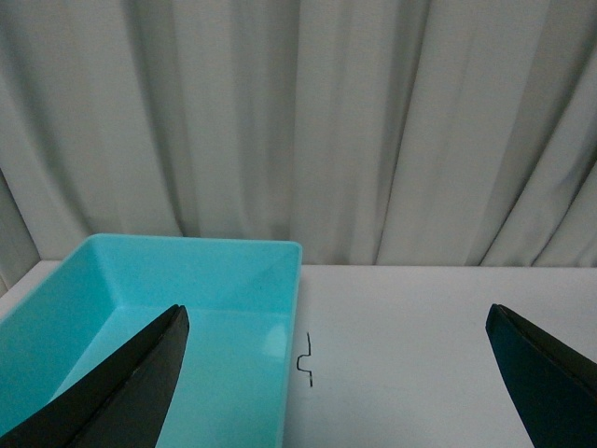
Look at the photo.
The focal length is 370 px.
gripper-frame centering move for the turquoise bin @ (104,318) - 24.0 centimetres left, 24.4 centimetres down.
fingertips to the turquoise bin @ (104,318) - 42.5 centimetres.
